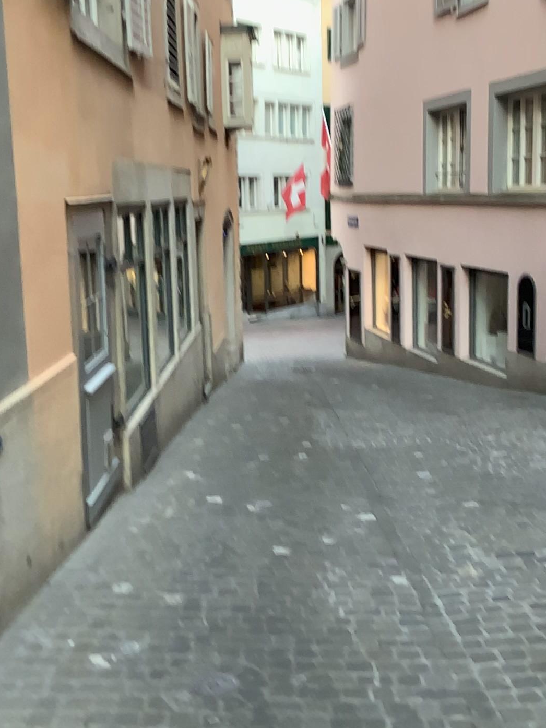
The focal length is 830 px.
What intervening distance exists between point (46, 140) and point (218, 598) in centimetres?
248

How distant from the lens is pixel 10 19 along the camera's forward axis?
3794 millimetres

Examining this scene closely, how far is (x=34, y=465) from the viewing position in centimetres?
414

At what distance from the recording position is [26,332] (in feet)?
13.2

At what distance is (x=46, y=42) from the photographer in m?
4.28

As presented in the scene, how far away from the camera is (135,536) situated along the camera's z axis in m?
4.97

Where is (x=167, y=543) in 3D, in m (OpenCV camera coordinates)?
(-0.60, 1.03, 4.83)

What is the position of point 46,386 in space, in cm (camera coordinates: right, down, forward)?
(-117, 12, 430)

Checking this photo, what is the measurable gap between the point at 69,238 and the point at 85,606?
2080mm

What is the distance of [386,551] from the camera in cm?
473

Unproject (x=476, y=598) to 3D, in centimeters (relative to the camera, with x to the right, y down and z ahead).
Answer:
(97, 112, 406)

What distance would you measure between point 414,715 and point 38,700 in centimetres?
135

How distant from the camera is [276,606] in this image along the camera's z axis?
13.1 ft

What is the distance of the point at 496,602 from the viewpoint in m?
4.00

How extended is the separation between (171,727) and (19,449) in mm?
1566

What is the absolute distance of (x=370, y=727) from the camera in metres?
2.94
